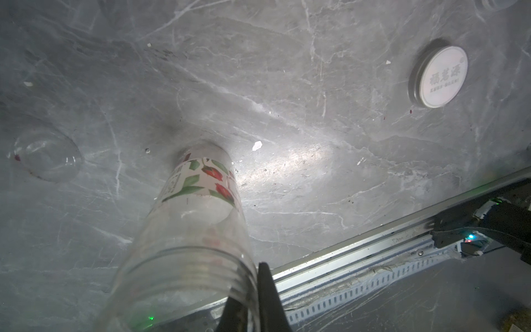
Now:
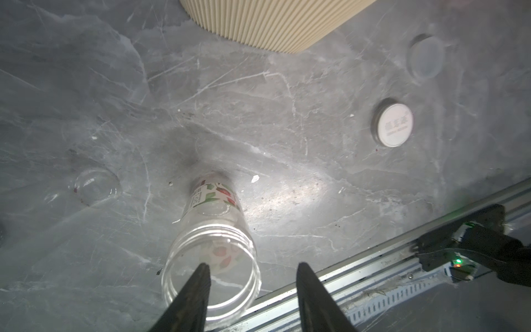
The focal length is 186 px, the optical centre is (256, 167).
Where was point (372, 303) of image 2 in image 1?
[376, 278]
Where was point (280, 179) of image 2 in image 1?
[288, 147]
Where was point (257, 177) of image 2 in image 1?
[260, 143]
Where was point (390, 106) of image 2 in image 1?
[442, 50]
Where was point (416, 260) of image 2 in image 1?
[429, 236]
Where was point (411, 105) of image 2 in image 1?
[467, 50]
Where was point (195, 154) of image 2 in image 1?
[177, 111]
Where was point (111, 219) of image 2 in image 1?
[75, 194]
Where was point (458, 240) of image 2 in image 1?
[480, 217]
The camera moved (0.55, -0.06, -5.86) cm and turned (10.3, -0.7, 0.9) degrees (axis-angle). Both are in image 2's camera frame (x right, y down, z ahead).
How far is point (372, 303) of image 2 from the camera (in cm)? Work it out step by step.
Match in image 1: (376, 278)
Lens distortion: small, but non-square pixels can throw off triangulation
Estimated depth ≈ 36.3 cm
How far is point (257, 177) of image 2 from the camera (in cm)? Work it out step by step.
Match in image 1: (260, 143)
Lens distortion: small
Corrected for the turn = (260, 143) rotated by (-10.3, 0.7, -0.9) degrees = (262, 176)
Shift in x = 262 − 257 = 5 px, too small to triangulate
Estimated depth ≈ 27.8 cm
